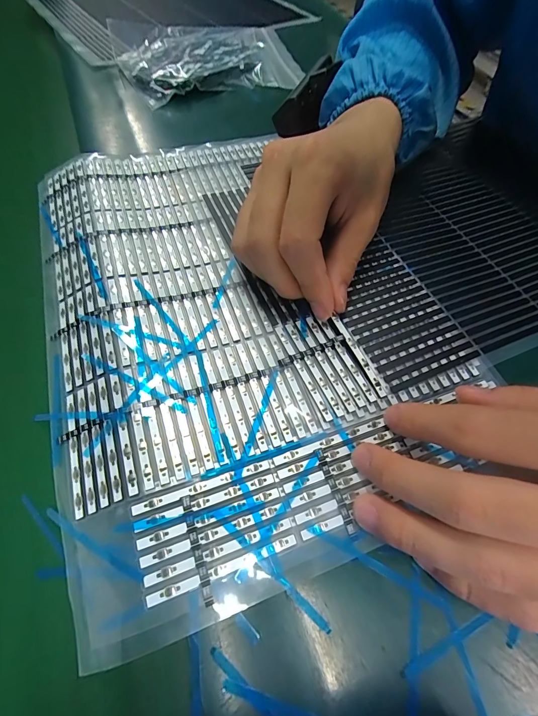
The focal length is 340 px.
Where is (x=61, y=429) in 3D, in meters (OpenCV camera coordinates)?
(-0.102, 0.035, 0.167)

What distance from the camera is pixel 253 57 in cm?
36.3

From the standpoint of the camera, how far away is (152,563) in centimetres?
13.3

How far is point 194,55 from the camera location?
1.124 ft

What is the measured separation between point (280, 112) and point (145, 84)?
15.1cm

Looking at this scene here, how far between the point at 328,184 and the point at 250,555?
17.1 cm

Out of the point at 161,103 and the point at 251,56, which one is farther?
the point at 251,56

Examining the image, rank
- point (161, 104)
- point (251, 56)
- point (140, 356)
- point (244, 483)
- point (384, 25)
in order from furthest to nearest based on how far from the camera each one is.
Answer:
1. point (251, 56)
2. point (161, 104)
3. point (384, 25)
4. point (140, 356)
5. point (244, 483)

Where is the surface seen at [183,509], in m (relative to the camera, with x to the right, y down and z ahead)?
(-0.036, 0.064, 0.144)

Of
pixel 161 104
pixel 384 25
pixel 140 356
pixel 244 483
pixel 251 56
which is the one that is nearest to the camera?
pixel 244 483

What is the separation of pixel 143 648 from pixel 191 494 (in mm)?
53

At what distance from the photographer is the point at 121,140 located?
0.948ft

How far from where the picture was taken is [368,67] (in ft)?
0.776

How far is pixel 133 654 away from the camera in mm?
122

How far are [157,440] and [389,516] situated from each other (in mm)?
105

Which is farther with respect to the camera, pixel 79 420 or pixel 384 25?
pixel 384 25

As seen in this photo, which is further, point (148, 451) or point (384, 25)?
point (384, 25)

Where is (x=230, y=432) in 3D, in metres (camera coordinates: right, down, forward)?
(-0.018, 0.036, 0.164)

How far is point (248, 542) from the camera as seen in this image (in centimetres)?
14.0

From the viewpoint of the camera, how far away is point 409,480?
5.07 inches

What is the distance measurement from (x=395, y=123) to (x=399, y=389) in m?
0.177

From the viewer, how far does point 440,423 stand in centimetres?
13.7

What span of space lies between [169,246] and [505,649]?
260 millimetres
